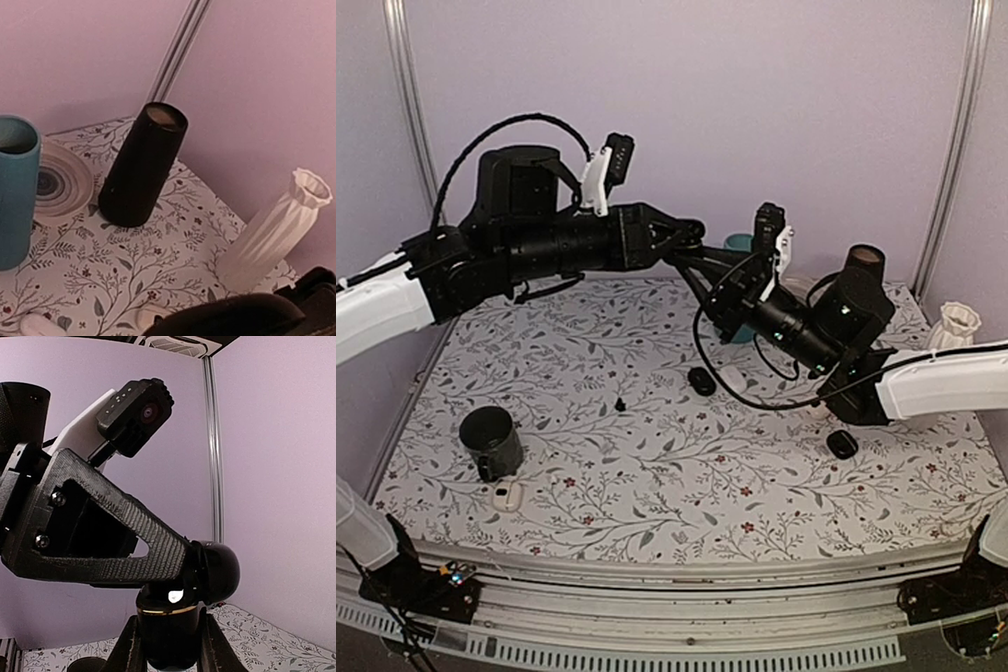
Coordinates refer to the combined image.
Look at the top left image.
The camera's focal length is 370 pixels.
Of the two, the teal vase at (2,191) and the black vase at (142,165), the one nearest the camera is the teal vase.
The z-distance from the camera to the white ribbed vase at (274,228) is 53.7 centimeters.
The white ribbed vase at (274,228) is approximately 7.7 centimeters in width.
